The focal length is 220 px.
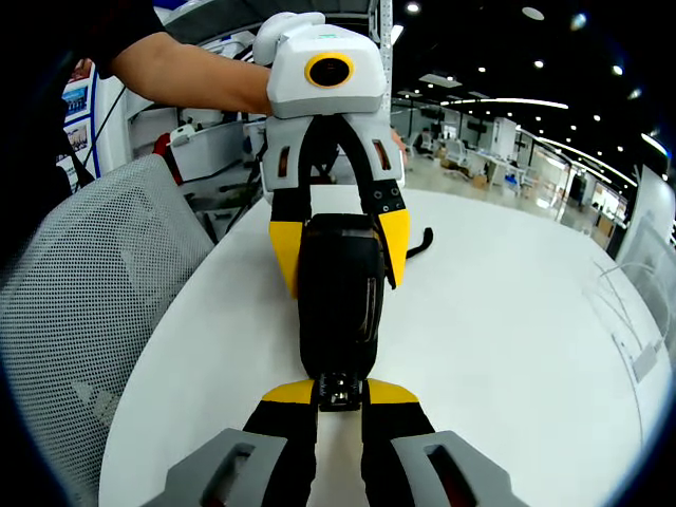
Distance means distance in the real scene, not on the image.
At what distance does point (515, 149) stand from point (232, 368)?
583.7 centimetres

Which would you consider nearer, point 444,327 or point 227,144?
point 444,327

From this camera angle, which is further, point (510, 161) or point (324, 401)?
point (510, 161)

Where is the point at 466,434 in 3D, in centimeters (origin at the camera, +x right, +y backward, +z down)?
(8.0, -9.6, 10.7)

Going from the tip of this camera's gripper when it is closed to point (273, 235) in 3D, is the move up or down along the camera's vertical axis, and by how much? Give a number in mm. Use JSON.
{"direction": "up", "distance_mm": 82}

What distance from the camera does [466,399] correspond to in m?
0.117

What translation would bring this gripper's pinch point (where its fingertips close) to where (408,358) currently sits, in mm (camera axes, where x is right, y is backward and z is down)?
(44, -23, 4)

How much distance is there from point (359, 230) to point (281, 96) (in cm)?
9.8

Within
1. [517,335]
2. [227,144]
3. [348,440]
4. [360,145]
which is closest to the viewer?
[348,440]

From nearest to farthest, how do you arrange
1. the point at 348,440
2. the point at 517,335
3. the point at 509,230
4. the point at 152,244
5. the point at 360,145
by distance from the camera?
the point at 348,440 → the point at 360,145 → the point at 517,335 → the point at 152,244 → the point at 509,230

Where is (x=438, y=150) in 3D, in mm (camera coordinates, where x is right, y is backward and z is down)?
(2132, -4094, -2559)

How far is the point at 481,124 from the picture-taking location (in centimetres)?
377.5

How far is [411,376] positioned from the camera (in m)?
0.136

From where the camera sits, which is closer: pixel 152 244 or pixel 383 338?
pixel 383 338

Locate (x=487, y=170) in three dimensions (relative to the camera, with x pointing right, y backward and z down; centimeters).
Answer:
(289.9, -345.8, -192.3)

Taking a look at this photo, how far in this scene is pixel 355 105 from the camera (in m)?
0.114

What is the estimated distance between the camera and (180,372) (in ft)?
0.406

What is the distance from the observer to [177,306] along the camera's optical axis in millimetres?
177

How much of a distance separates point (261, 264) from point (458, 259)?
0.235 meters

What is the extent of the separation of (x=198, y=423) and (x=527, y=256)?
44.7cm

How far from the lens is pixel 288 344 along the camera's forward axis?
156 millimetres

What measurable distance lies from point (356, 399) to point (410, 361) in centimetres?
5.9

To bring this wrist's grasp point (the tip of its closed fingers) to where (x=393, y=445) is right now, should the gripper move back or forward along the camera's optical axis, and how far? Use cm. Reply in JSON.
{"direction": "back", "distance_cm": 7.5}

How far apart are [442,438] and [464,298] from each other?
17.6 cm

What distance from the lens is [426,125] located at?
4.301 meters

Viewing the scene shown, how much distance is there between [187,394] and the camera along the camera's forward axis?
0.111m

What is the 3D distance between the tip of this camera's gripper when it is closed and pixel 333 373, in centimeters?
2.2
